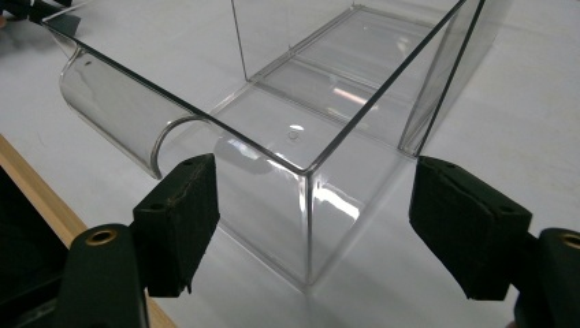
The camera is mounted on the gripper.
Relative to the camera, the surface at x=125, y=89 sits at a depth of 0.099 meters.
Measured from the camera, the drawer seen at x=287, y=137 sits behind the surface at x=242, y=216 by 0.041 meters.
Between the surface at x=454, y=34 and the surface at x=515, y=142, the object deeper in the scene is the surface at x=515, y=142.
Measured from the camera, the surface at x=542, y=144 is 0.202 meters away.
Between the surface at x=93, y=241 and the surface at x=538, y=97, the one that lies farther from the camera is the surface at x=538, y=97.
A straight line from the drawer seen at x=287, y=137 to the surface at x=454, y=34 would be 0.119 meters long.
